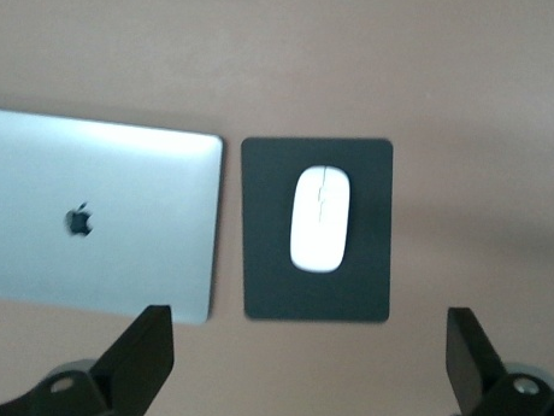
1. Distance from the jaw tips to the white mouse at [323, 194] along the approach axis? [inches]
13.0 inches
